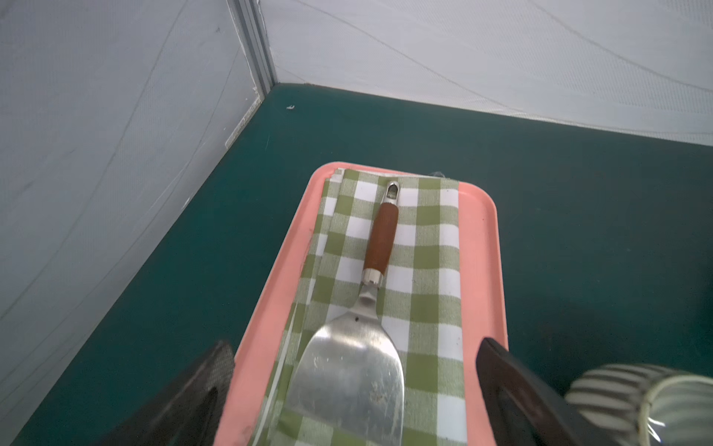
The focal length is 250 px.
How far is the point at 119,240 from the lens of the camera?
297 mm

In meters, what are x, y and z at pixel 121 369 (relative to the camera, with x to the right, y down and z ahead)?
(-0.205, 0.127, 0.220)

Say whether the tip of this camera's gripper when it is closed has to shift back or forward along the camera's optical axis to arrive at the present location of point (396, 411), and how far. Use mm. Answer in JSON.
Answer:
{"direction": "forward", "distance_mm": 80}

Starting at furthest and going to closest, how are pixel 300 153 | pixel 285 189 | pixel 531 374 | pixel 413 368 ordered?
pixel 300 153 → pixel 285 189 → pixel 413 368 → pixel 531 374

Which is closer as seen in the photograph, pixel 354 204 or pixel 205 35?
pixel 354 204

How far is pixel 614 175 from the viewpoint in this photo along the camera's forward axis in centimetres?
32.4

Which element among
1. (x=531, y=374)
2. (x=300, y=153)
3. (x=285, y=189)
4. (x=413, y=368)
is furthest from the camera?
(x=300, y=153)

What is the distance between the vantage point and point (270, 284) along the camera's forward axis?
0.243 metres

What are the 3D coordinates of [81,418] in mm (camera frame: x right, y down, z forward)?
(-220, 154, 202)

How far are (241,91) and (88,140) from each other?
0.760 ft

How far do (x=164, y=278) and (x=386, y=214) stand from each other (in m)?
0.244

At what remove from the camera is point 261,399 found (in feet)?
0.640

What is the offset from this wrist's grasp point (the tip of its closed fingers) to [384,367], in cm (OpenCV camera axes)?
(2.4, 5.8, 9.6)

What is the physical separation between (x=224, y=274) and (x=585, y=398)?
31.0 cm

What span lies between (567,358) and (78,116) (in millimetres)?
494

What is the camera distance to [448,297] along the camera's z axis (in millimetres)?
220

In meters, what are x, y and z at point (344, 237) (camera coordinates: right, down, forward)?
(-0.009, 0.020, 0.259)

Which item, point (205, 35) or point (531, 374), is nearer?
point (531, 374)

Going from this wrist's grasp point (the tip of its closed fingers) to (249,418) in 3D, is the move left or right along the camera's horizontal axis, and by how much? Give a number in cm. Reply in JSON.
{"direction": "left", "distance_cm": 7.9}

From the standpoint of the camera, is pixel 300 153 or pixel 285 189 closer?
pixel 285 189

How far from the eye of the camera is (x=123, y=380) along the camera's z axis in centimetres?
21.5

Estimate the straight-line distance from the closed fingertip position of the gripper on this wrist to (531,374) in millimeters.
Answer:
58

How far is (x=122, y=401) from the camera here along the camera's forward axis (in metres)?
0.207

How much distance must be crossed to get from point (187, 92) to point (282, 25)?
0.182m

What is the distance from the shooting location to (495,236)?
0.265 metres

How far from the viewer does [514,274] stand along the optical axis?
25.6cm

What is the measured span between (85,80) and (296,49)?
0.283 meters
